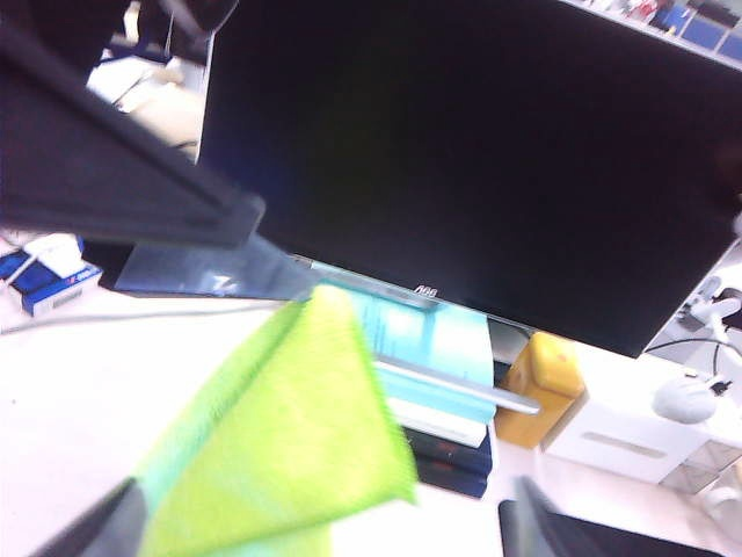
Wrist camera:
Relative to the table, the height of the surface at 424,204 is 28.9 cm.
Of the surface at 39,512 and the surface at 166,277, the surface at 39,512 is lower.
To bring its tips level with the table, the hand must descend 43.2 cm.
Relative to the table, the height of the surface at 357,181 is 29.0 cm.
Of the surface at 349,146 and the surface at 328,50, the surface at 349,146 is lower.
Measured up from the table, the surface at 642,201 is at 36.3 cm.
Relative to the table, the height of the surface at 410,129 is 35.6 cm.
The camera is 51.7 cm above the table.
